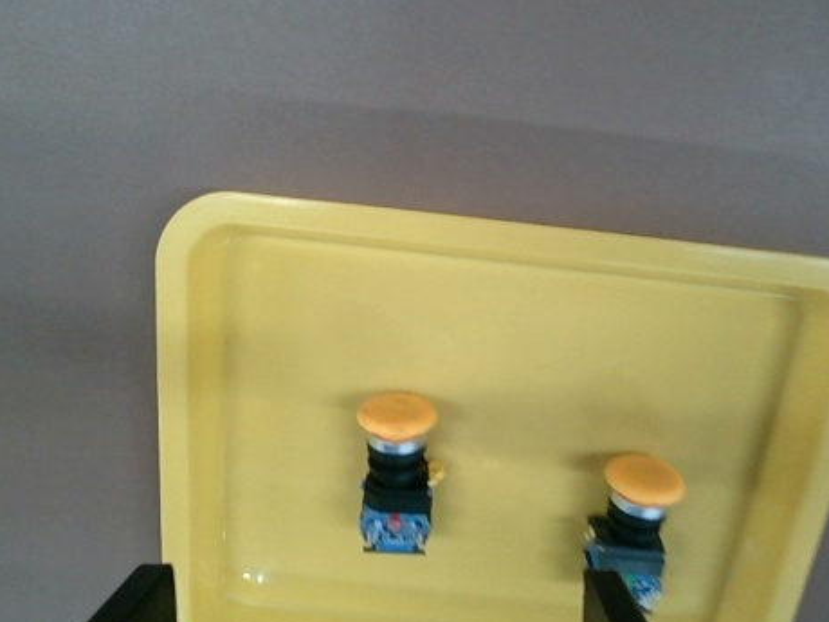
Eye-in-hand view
Operator: Left/right offset of the yellow tray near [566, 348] with respect to the end effector? Use centimeters.
Robot: Around 7.9 cm right.
Operator: please estimate depth for the round yellow-orange cap near [642, 478]
Use centimeters.
Robot: Approximately 34.7 cm.
Operator: What's the lateral misalignment of the round yellow-orange cap near [642, 478] relative to the jaws? Use centimeters.
Robot: Something like 11.7 cm right.
Operator: If the gripper moves 10 cm in the direction it points, is it still short of the yellow tray, or not? Return a boolean.
Robot: True
Operator: Gripper-frame vertical error to the yellow tray? Use centimeters.
Robot: I'd say 3.0 cm up.
